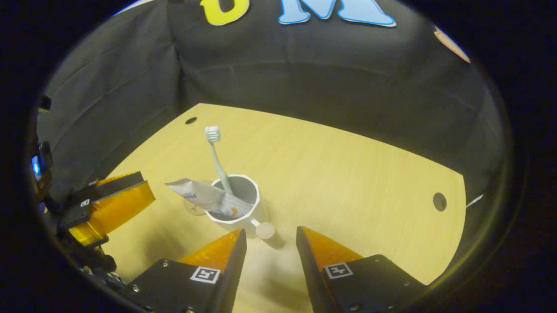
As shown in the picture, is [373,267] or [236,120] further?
[236,120]

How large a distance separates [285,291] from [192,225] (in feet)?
0.668

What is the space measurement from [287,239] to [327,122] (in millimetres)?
443

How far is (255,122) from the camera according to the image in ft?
1.596

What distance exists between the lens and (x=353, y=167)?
1.018 feet

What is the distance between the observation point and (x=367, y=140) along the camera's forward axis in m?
0.373

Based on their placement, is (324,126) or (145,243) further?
(324,126)

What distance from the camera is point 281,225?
231 millimetres

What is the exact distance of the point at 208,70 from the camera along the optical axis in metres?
0.696

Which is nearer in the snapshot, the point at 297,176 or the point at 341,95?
the point at 297,176

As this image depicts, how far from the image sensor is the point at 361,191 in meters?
0.263

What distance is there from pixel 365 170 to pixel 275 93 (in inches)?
18.03

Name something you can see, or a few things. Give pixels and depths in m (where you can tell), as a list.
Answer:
- toothpaste tube (200, 193)
- pale toothbrush (218, 162)
- wooden desktop (346, 177): 0.294 m
- white cup (243, 193)

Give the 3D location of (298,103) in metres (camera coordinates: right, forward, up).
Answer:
(0.073, 0.556, 0.216)

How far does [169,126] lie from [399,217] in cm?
78.0

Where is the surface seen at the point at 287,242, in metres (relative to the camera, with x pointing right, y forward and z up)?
(0.016, 0.207, -0.141)

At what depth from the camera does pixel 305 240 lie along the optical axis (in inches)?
4.52

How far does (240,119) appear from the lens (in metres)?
0.515
